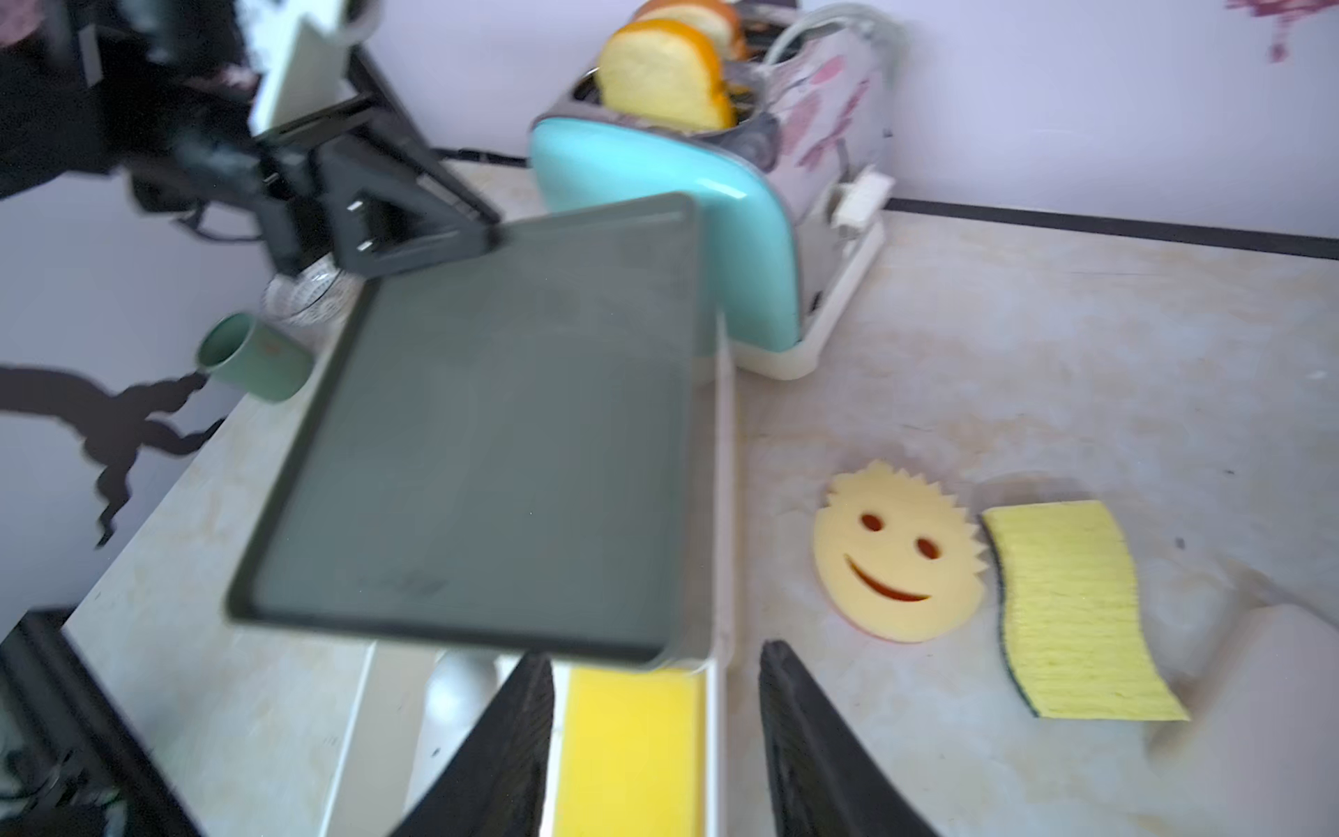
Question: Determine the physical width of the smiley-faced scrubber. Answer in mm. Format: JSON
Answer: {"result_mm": 103}

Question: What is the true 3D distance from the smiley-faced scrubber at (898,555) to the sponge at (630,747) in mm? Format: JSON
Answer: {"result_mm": 197}

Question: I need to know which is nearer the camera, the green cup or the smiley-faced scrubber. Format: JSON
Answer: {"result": "smiley-faced scrubber"}

